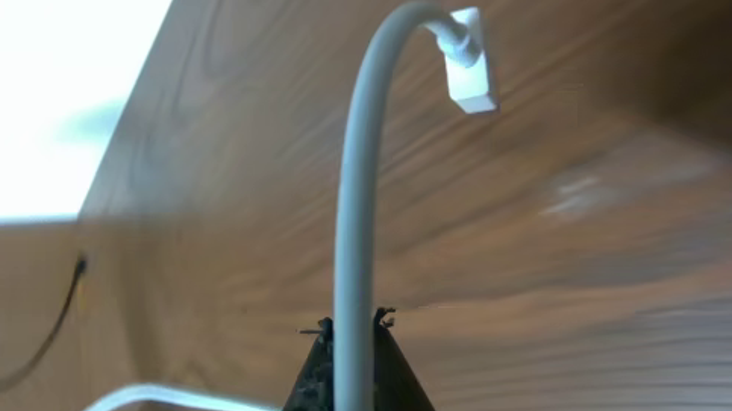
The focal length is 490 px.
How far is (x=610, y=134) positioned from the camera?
5.86 inches

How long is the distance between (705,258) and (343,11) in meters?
0.189

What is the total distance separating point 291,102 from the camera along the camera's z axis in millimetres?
290

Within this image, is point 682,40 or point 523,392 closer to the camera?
point 682,40

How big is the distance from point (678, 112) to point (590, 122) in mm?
24

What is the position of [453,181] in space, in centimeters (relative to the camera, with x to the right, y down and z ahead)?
(3.4, -1.0, 19.6)

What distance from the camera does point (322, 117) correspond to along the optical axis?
0.872 ft

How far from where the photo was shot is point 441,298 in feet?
0.672

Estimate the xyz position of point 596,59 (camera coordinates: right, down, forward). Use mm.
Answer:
(69, -44, 150)

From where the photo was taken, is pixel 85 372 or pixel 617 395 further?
pixel 85 372

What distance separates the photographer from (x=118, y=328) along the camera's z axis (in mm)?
693

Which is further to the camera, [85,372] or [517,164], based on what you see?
[85,372]

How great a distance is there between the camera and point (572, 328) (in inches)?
6.37

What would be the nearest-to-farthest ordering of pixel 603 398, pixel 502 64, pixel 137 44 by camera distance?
pixel 603 398 < pixel 502 64 < pixel 137 44

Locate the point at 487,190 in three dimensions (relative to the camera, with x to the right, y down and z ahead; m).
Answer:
(0.044, -0.006, 0.184)

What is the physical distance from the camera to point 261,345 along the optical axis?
0.338m

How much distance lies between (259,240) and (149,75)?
310 mm

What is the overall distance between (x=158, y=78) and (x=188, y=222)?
16.7 centimetres

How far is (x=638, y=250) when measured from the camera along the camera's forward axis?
0.145 meters

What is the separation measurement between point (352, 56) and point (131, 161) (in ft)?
1.516

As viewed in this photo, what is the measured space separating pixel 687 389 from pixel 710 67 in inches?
3.35

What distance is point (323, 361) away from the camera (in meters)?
0.083

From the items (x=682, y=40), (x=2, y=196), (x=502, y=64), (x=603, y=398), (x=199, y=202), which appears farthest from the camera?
(x=2, y=196)
